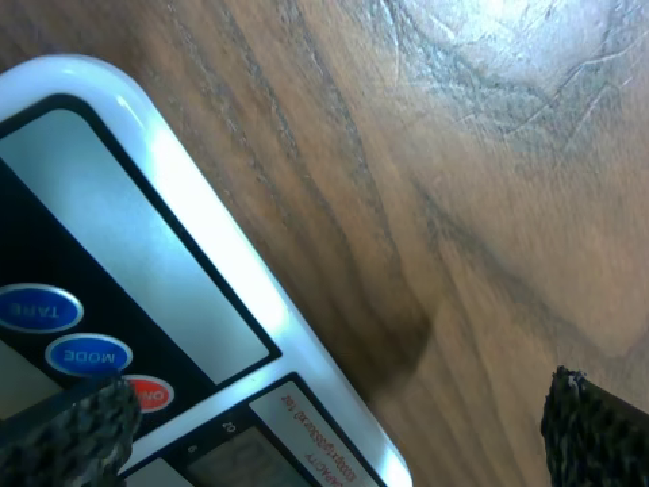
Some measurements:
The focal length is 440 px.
<question>Please tell me how far I should go up or down in the gripper's frame to center on the scale at [89, 272].</question>
<answer>Up by 0.031 m</answer>
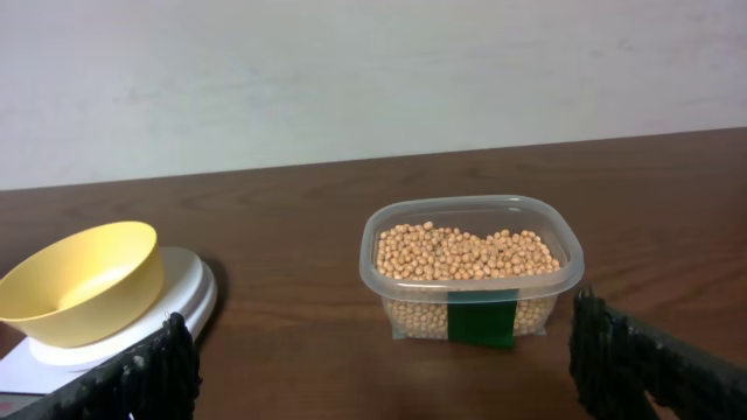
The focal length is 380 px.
<question>Please tell me how far I should go up or down in the gripper's frame to center on the white scale at [40, 366].</question>
<answer>Down by 0.164 m</answer>
